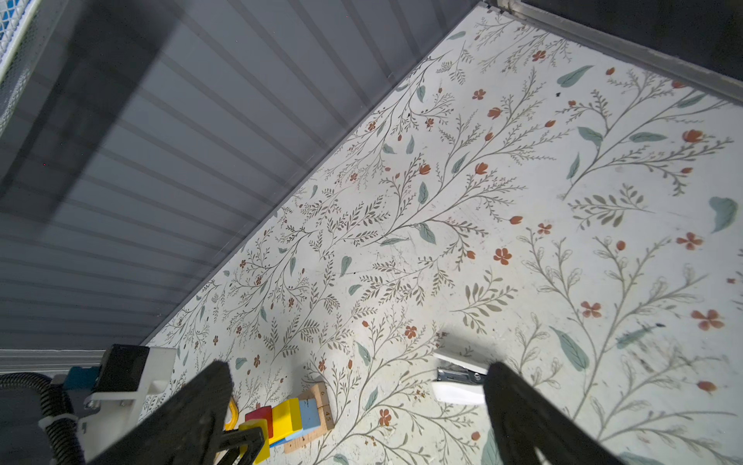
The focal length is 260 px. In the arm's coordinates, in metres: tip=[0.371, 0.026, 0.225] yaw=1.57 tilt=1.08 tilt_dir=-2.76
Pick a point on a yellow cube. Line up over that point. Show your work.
Yellow cube: pixel (287, 415)
Going straight down, the gripper lands at: (476, 373)
Offset right in the picture ≈ -0.201 m
Offset up in the picture ≈ -0.036 m
Picture right, in the arm's axes = (cos(yaw), sin(yaw)) = (cos(1.57), sin(1.57)) = (0.001, 1.000)
Picture up, in the arm's axes = (-sin(yaw), cos(yaw)) = (-1.000, 0.001)
Move = offset right × picture right + offset up × picture up = -0.201 × (0.001, 1.000) + (-0.036) × (-1.000, 0.001) = (0.036, -0.201) m
Goal = tip + move = (0.371, 0.026) + (0.036, -0.201) = (0.407, -0.175) m
Distance to move = √(0.036² + (-0.201)²) = 0.204 m
Lined up before the move (within 0.02 m)? 0.204 ≥ 0.02, so no
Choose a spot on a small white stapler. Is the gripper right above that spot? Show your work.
Small white stapler: pixel (457, 384)
Going straight down, the gripper lands at: (476, 373)
Offset right in the picture ≈ -0.018 m
Offset up in the picture ≈ -0.008 m
Picture right, in the arm's axes = (cos(yaw), sin(yaw)) = (cos(1.57), sin(1.57)) = (0.001, 1.000)
Picture up, in the arm's axes = (-sin(yaw), cos(yaw)) = (-1.000, 0.001)
Move = offset right × picture right + offset up × picture up = -0.018 × (0.001, 1.000) + (-0.008) × (-1.000, 0.001) = (0.008, -0.018) m
Goal = tip + move = (0.371, 0.026) + (0.008, -0.018) = (0.379, 0.008) m
Distance to move = √(0.008² + (-0.018)²) = 0.01970 m
Lined up (within 0.02 m)? 0.01970 < 0.02, so yes
